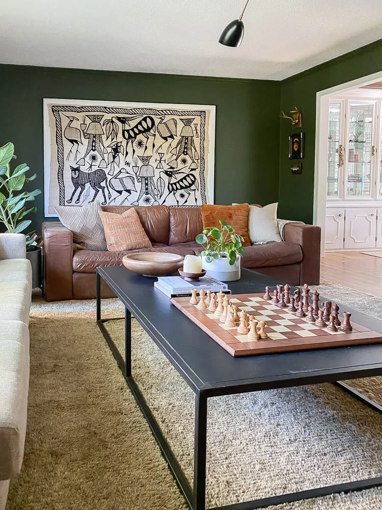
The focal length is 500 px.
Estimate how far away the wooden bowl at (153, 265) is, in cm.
283.0
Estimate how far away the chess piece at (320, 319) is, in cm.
184.9
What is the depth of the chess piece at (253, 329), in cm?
169.0
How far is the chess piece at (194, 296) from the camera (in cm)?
220.7
